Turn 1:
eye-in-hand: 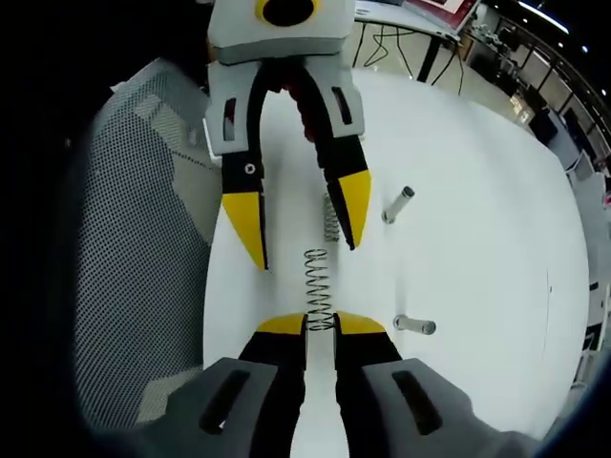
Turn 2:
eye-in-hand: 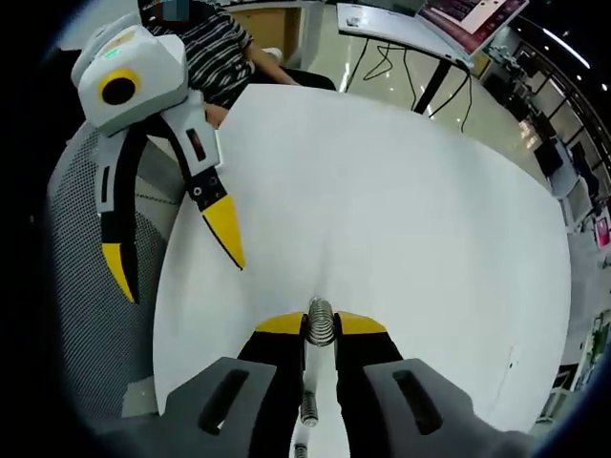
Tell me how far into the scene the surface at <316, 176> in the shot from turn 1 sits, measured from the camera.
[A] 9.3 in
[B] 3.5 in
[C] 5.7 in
[A] 9.3 in
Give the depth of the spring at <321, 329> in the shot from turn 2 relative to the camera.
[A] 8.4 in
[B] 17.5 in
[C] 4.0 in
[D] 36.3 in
[C] 4.0 in
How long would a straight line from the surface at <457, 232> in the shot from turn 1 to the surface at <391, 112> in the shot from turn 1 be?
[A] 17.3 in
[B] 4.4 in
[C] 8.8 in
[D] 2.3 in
[C] 8.8 in
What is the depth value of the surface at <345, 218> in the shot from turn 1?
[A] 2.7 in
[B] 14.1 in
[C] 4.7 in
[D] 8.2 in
[C] 4.7 in
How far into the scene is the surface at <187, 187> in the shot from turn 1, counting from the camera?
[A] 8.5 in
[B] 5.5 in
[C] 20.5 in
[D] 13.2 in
[A] 8.5 in
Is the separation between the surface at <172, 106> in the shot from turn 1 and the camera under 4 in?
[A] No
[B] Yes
[A] No
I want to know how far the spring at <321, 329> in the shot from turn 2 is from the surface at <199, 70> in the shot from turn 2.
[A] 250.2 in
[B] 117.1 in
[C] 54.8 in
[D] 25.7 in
[D] 25.7 in
